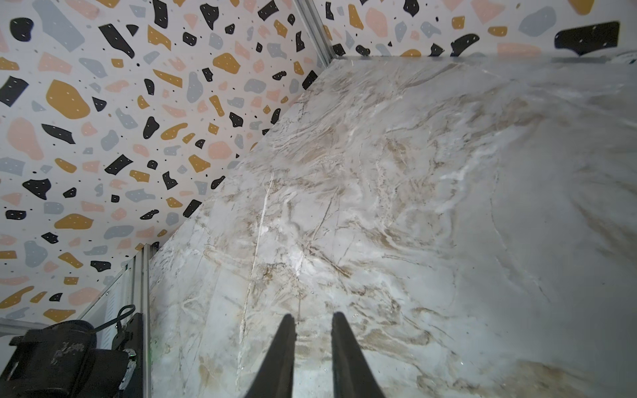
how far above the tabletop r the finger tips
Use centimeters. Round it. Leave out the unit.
17
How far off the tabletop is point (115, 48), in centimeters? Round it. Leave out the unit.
30
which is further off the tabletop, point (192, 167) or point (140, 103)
point (140, 103)
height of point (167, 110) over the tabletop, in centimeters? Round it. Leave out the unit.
17
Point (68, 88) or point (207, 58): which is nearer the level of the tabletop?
point (207, 58)
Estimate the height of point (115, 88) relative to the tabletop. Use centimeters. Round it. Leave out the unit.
26
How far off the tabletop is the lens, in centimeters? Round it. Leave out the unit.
26
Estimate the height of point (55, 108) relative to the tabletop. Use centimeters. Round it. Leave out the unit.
30
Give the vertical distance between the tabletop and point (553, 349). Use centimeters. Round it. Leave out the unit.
0
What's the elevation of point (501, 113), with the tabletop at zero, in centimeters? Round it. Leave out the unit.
0
